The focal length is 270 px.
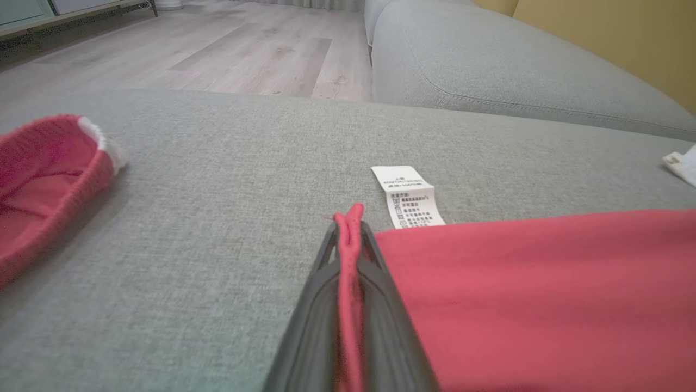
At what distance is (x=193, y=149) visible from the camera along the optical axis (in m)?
0.164

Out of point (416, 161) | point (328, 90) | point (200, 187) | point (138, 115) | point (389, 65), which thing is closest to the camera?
point (200, 187)

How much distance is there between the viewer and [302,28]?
2.065 m

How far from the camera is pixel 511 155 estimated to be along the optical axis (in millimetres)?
183

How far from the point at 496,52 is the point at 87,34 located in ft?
7.845

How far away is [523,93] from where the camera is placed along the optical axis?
1.345 feet

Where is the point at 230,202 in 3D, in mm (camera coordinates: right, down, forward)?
(-58, -3, 131)

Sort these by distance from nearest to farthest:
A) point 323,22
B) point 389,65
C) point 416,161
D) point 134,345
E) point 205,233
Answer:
point 134,345
point 205,233
point 416,161
point 389,65
point 323,22

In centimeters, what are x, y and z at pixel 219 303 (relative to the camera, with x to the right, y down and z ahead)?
(-4.6, 3.4, 9.5)

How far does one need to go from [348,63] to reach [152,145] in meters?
1.556

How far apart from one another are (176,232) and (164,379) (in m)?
0.060

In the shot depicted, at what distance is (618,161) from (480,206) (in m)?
0.150

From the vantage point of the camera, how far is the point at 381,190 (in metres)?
0.144

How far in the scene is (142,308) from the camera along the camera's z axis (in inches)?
3.61

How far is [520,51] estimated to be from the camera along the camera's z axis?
0.515 metres

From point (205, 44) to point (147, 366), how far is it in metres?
2.005

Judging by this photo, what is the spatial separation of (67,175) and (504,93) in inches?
19.76

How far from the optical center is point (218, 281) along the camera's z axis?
10.1cm

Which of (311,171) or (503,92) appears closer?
(311,171)

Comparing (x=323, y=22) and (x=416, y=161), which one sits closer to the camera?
(x=416, y=161)

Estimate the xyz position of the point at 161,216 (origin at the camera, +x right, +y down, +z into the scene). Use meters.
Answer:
(-0.087, 0.004, 0.122)

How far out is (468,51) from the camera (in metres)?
0.498

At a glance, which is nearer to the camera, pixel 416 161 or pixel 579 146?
pixel 416 161
